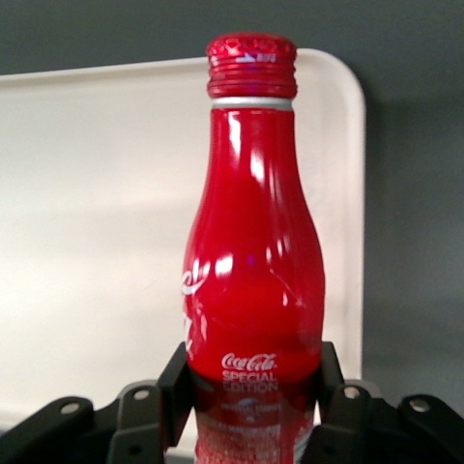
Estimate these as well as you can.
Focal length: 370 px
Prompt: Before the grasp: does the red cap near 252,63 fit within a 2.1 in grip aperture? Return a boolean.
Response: true

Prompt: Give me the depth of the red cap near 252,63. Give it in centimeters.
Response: Maybe 10.7 cm.

